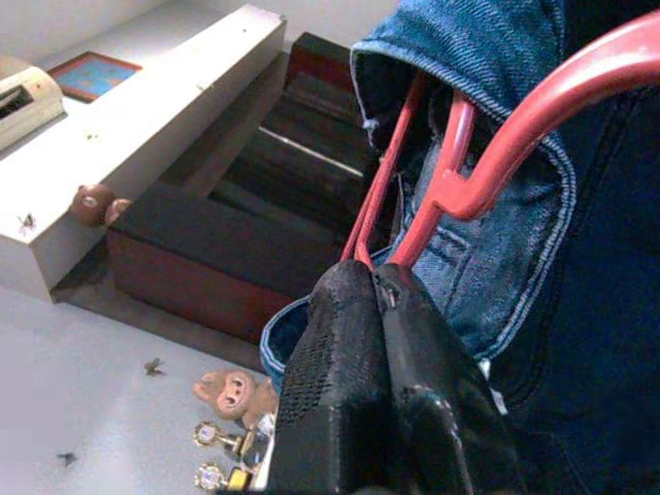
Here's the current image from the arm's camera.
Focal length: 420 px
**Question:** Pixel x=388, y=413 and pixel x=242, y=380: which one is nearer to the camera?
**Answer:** pixel x=388, y=413

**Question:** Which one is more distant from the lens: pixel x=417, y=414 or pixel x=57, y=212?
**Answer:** pixel x=57, y=212

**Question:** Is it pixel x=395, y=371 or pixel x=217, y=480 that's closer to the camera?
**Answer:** pixel x=395, y=371

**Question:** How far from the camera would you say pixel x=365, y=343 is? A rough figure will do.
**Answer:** 64 millimeters

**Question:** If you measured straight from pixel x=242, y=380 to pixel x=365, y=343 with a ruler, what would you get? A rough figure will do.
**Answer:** 1067 millimeters

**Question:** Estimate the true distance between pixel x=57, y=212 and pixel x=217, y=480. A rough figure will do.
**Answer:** 762 millimeters

